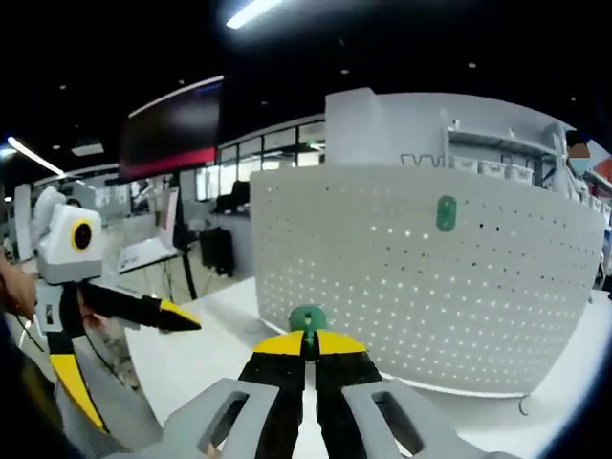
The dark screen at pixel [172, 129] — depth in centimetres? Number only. 54.9
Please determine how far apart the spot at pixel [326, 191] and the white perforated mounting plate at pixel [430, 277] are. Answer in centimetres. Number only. 20.3
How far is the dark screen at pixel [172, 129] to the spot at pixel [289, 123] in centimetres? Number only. 378.0
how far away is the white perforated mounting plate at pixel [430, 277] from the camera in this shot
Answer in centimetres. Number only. 24.0
